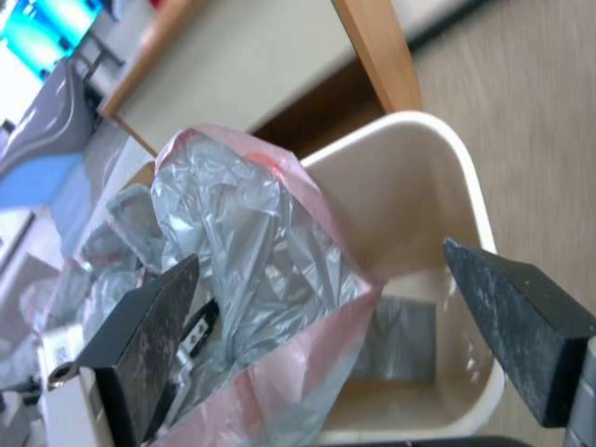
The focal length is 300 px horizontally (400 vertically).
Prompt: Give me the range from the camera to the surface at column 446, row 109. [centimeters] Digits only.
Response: 62.5

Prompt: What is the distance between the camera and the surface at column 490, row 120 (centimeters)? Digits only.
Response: 55.3

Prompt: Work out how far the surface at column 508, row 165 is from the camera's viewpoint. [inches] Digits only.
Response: 19.7

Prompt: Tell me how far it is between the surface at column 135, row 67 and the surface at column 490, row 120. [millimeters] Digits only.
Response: 596

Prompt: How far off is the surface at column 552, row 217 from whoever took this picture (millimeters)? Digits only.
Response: 432

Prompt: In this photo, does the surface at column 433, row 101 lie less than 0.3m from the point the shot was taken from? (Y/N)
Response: N

